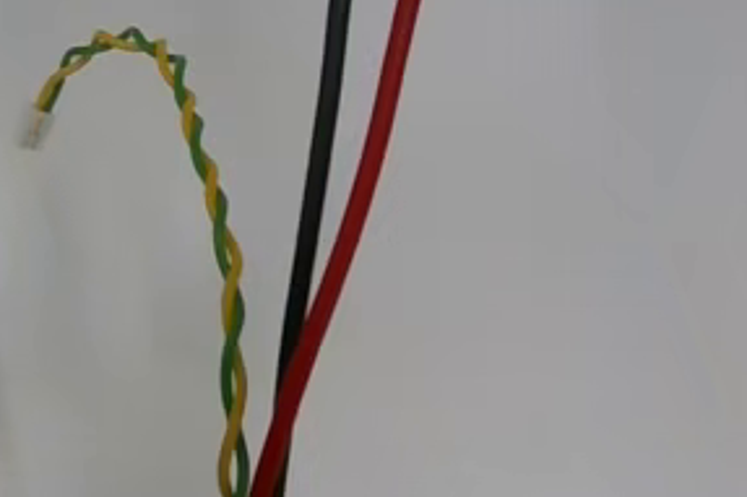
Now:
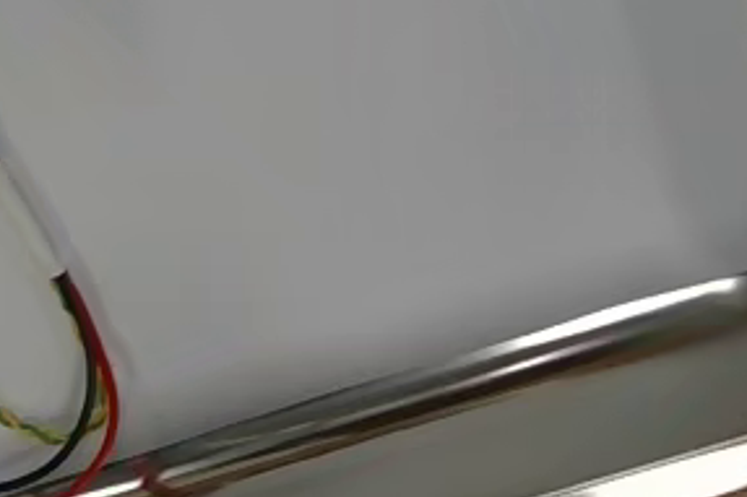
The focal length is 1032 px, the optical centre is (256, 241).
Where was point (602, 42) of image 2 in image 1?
out of view
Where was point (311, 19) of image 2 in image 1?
[708, 242]
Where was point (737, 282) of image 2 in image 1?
out of view
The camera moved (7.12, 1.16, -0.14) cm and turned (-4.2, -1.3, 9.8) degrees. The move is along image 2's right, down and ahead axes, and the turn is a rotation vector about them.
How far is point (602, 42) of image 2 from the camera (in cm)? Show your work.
Match in image 1: out of view, so can't triangulate
Depth by eye: about 17.7 cm
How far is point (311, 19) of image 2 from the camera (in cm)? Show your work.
Match in image 1: (708, 242)
Lens distortion: small
Corrected for the turn = (708, 242) rotated by (4.2, 1.3, -9.8) degrees = (726, 86)
Parallax in x = 726 - 311 = 415 px
Pixels from centre = 726 - 256 = 470 px
Depth = (focal length * move right - pixels from centre * move ahead) / parallax = (1032 * 7.12 - 470 * (-0.14)) / 415 = (7347.84 - (-65.8)) / 415 = 7413.64 / 415 = 17.9 cm
